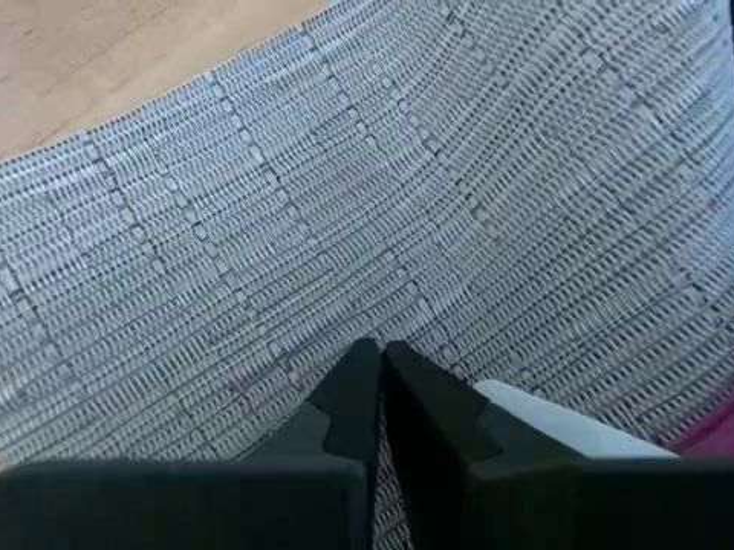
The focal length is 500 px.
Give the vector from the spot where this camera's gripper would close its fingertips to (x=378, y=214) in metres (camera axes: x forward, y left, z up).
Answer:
(0.001, 0.002, 0.034)

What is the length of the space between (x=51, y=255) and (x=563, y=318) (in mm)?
108

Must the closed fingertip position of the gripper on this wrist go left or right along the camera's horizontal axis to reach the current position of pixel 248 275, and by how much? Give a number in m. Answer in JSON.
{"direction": "left", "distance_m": 0.029}

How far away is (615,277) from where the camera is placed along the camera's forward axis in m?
0.11

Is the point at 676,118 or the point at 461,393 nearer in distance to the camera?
the point at 461,393

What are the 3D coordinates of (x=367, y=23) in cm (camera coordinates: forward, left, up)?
(11.4, 0.0, 5.8)

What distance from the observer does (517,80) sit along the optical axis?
111 millimetres

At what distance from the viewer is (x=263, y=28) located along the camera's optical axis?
0.11m

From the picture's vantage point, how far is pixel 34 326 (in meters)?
0.09

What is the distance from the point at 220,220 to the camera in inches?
3.97

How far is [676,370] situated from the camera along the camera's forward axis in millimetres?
111

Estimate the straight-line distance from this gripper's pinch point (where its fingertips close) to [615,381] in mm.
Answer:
50

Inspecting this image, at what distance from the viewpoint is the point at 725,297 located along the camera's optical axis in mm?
111

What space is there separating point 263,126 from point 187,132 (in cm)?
1.6

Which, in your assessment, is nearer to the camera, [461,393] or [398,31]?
[461,393]

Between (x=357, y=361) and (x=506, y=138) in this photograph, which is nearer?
(x=357, y=361)

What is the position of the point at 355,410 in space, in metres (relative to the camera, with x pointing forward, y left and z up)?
(0.071, 0.002, -0.019)

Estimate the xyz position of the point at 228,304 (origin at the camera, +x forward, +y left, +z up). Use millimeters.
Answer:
(99, 28, -6)

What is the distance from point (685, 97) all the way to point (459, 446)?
3.47 inches

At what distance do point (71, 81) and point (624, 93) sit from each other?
0.379 feet

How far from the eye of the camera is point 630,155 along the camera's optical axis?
10.6 centimetres

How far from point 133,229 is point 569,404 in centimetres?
10.0

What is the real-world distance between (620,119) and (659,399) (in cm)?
6.1

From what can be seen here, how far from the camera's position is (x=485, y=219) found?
0.374ft
